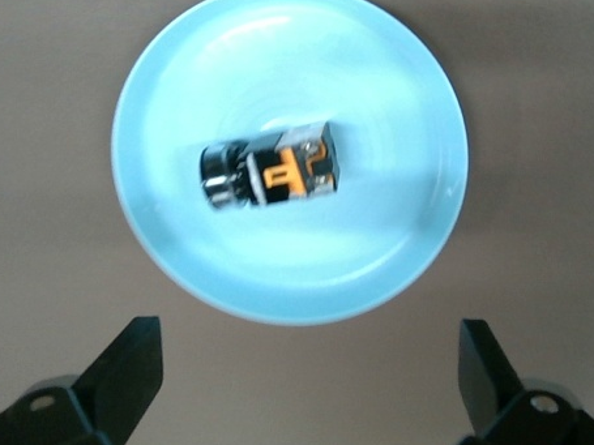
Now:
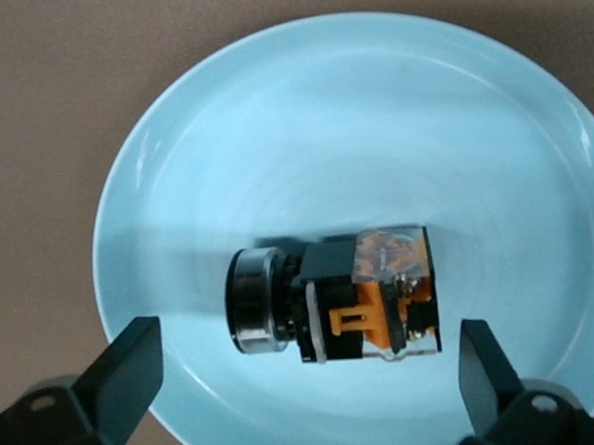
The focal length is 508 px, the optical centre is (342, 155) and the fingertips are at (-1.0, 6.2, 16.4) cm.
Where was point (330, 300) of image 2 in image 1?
[264, 163]
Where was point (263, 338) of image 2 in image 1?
[227, 199]
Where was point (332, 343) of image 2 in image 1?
[269, 194]
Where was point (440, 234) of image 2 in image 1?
[339, 126]
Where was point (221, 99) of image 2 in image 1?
[188, 48]
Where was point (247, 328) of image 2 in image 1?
[216, 193]
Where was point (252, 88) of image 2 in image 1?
[208, 38]
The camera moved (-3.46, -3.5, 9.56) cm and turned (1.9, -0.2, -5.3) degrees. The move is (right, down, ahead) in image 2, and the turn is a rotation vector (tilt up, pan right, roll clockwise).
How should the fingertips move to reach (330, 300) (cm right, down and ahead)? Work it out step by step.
Same point in image 1: (264, 163)
Lens distortion: small
With the camera's turn undone = (264, 163) rotated by (-1.9, 0.2, 5.3) degrees = (265, 173)
Disparity in y = 173 - 300 = -127 px
Pixels from centre = 173 - 155 = 18 px
Depth = (focal length * move down - pixels from centre * move ahead) / disparity = (508 * (-3.5) - 18 * 9.56) / (-127) = (-1778 - 172.08) / (-127) = -1950.08 / (-127) = 15.4 cm
Right of the camera = (x - centre x) * depth / focal length = (330 - 342) * 15.4 / 508 = -0.4 cm
Down from the camera = (y - centre y) * depth / focal length = (300 - 155) * 15.4 / 508 = 4.4 cm
Offset = (right, down, depth) - fingertips = (-0.4, 4.4, 15.4) - (-1.0, 6.2, 16.4) = (0.6, -1.8, -1.0) cm
Between the fingers? no
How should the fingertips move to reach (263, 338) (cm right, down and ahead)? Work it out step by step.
Same point in image 1: (227, 199)
Lens distortion: small
With the camera's turn undone = (227, 199) rotated by (-1.9, 0.2, 5.3) degrees = (224, 205)
Disparity in y = 205 - 338 = -133 px
Pixels from centre = 205 - 155 = 50 px
Depth = (focal length * move down - pixels from centre * move ahead) / disparity = (508 * (-3.5) - 50 * 9.56) / (-133) = (-1778 - 478) / (-133) = -2256 / (-133) = 17.0 cm
Right of the camera = (x - centre x) * depth / focal length = (263 - 342) * 17.0 / 508 = -2.6 cm
Down from the camera = (y - centre y) * depth / focal length = (338 - 155) * 17.0 / 508 = 6.1 cm
Offset = (right, down, depth) - fingertips = (-2.6, 6.1, 17.0) - (-1.0, 6.2, 16.4) = (-1.6, -0.1, 0.6) cm
Between the fingers? maybe
